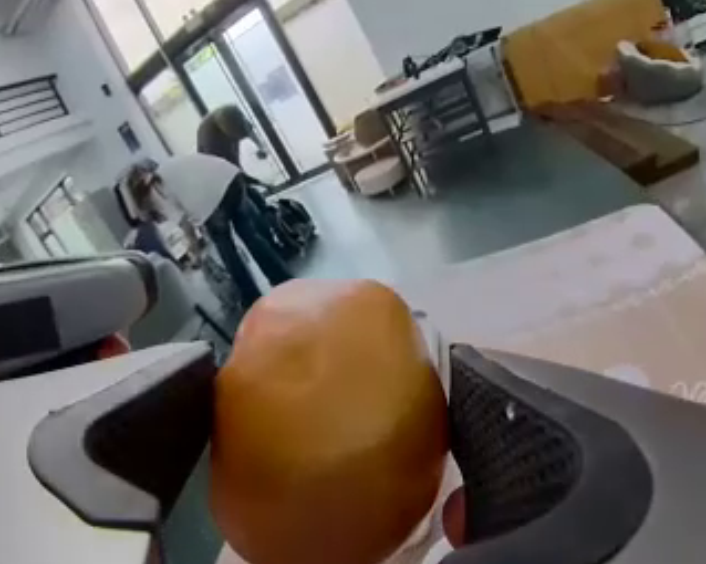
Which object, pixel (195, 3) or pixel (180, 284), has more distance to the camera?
pixel (195, 3)
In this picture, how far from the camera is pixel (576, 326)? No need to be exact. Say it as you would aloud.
thirty-eight centimetres
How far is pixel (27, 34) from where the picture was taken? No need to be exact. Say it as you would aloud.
two hundred seventy-six centimetres
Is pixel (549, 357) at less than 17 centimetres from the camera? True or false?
false
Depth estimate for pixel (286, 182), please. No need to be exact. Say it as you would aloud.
four hundred twenty-five centimetres
